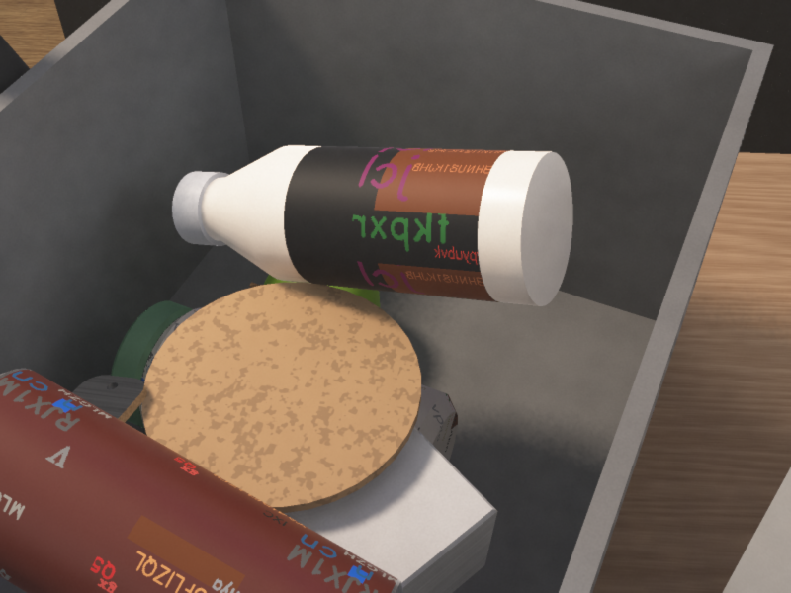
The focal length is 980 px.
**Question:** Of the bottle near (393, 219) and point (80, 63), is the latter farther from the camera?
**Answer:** yes

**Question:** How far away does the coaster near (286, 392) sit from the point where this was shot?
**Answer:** Depth: 34.4 centimetres.

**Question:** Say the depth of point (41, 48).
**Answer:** Estimated at 230.6 centimetres.

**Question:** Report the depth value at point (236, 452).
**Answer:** Around 32.7 centimetres.

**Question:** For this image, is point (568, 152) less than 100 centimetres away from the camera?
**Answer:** yes

